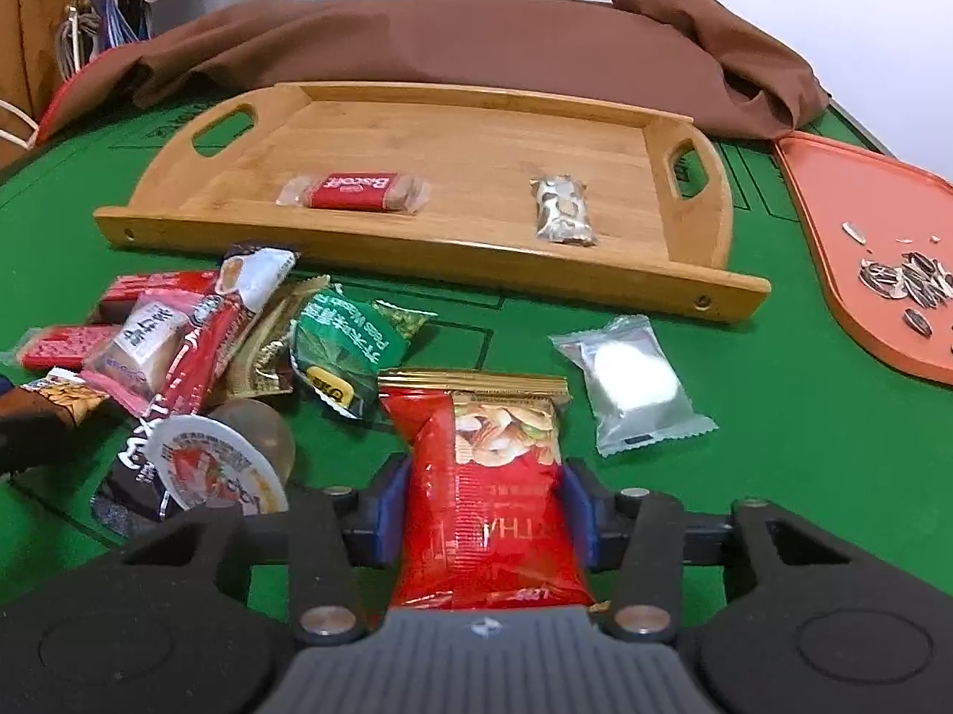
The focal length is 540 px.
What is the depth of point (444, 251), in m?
0.242
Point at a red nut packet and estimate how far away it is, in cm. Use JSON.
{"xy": [488, 490], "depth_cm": 12.6}
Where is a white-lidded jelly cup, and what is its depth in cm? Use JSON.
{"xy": [213, 465], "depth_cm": 14.3}
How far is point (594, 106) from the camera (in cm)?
41.6
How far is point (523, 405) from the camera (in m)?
0.148
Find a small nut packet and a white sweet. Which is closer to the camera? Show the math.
Small nut packet: at (563, 212), depth ≈ 26.8 cm
White sweet: at (628, 385), depth ≈ 19.1 cm
Comparison: 19.1 < 26.8
Answer: white sweet
